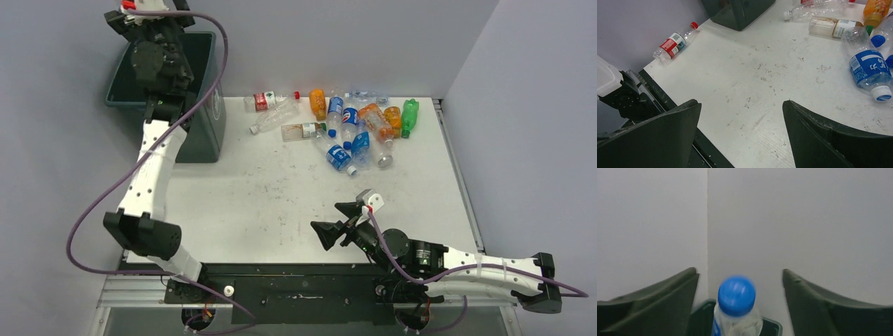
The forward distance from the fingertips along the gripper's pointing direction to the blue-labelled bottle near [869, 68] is 6.2 inches.
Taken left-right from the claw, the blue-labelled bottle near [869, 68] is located 11.2 inches to the right.
